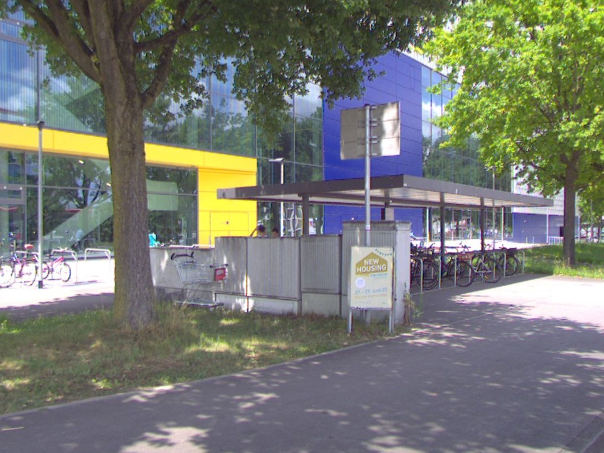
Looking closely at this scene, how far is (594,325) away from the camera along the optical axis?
10441 millimetres

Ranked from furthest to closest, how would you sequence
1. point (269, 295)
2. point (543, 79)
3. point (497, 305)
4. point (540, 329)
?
point (543, 79), point (497, 305), point (269, 295), point (540, 329)

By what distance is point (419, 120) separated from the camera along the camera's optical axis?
54633mm

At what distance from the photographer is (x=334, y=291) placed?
10600 millimetres

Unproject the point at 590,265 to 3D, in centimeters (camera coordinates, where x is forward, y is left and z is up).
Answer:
(2786, -1216, -159)

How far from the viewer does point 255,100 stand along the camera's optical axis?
12738 mm

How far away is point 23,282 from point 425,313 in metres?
10.5

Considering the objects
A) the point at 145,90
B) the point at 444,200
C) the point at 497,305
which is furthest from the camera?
the point at 444,200

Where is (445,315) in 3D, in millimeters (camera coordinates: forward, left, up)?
(11002, -2447, -1485)

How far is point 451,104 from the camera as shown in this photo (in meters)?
28.7

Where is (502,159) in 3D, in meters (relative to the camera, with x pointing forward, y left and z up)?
(37.80, -11.62, 3.78)

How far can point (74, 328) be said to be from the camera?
28.3 feet

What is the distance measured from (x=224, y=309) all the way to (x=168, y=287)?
1885 millimetres

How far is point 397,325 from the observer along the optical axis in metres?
9.65

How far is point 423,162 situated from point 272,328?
4765cm

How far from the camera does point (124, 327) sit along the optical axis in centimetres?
728

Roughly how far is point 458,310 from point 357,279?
3556 millimetres

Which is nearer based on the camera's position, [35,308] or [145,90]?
[145,90]

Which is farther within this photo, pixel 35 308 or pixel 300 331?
pixel 35 308

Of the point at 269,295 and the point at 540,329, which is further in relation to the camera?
the point at 269,295

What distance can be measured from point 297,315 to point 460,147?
64.3 feet

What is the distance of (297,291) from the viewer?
11.0 m

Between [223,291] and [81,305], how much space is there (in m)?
2.92
